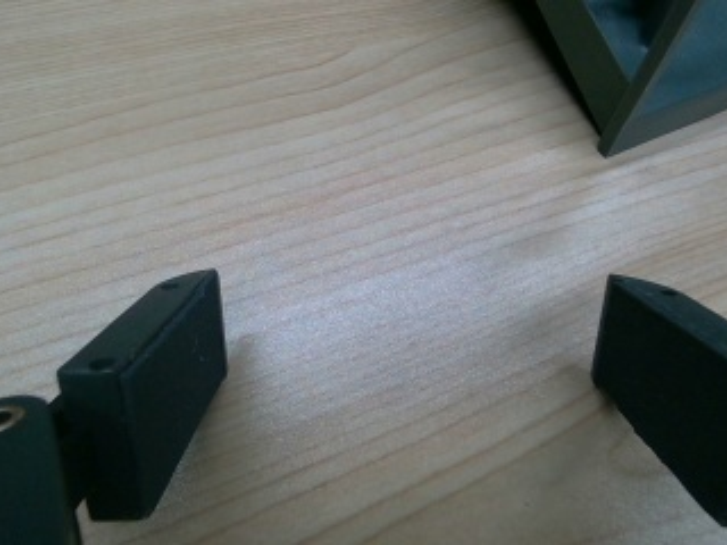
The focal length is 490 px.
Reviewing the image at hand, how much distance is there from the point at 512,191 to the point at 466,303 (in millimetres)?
35

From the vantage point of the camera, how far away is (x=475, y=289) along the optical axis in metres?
0.12

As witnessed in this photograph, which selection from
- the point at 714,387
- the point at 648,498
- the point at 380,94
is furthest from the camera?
the point at 380,94

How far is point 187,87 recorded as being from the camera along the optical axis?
0.474ft

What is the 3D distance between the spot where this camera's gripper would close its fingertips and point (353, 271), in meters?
0.01

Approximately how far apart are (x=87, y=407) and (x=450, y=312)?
0.249 feet

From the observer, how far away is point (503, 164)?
0.437 feet

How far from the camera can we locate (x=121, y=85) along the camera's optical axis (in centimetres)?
14.5

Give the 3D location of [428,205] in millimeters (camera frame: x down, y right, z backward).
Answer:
(-17, 17, -127)

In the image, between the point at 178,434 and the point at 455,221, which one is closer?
the point at 178,434

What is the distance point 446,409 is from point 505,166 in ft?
0.22

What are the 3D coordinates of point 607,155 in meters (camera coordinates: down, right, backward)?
(-0.032, 0.066, -0.134)

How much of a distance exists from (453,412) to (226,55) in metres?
0.12

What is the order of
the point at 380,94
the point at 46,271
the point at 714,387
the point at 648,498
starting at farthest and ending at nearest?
the point at 380,94, the point at 46,271, the point at 648,498, the point at 714,387

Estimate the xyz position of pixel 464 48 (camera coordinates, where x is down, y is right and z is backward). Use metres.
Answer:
(-0.070, 0.032, -0.154)

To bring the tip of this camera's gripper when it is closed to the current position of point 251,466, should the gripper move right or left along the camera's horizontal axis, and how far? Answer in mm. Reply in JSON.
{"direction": "left", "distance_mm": 32}

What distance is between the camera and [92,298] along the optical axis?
114 millimetres

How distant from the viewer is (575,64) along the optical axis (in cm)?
13.7

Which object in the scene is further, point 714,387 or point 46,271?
point 46,271

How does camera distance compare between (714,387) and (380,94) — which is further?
(380,94)

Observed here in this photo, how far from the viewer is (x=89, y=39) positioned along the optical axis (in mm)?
154

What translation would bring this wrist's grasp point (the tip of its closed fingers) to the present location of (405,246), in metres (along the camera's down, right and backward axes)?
(-0.014, 0.001, -0.008)

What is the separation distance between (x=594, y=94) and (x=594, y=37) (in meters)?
0.01

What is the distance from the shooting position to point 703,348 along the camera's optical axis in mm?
65

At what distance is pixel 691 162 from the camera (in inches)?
5.27

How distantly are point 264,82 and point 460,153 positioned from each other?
0.06 meters

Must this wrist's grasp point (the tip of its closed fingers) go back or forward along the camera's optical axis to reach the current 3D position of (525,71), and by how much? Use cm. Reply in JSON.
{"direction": "forward", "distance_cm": 3.7}
